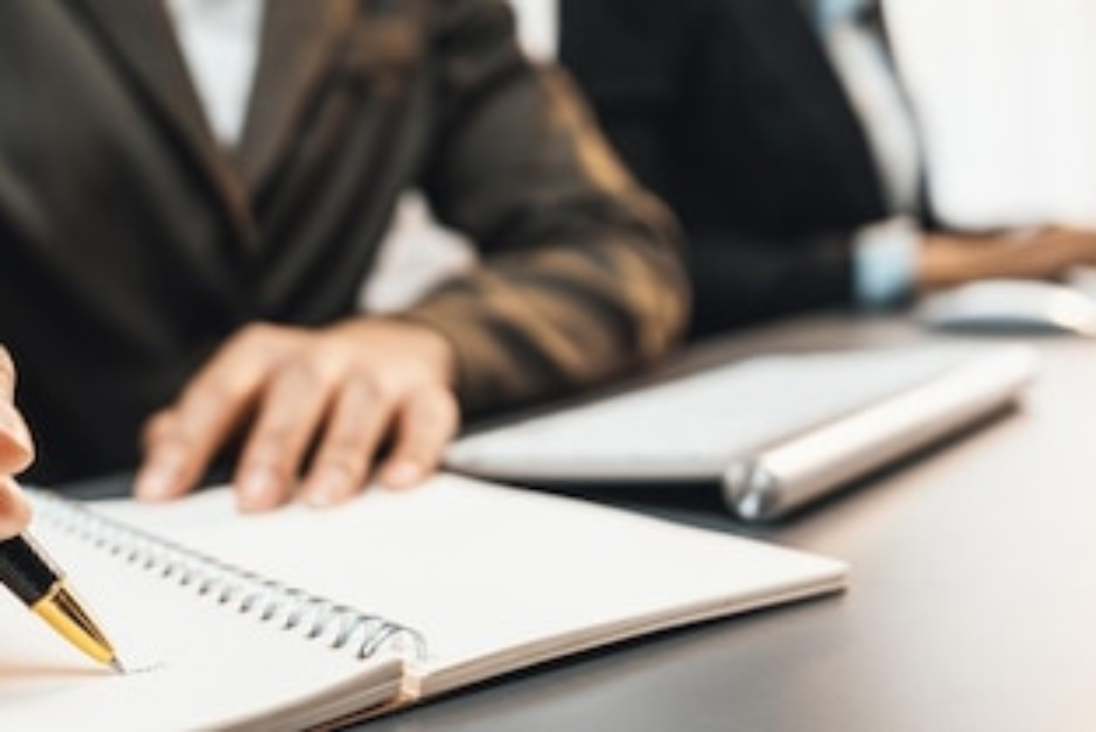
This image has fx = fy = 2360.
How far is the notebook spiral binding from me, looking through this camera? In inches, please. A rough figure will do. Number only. 27
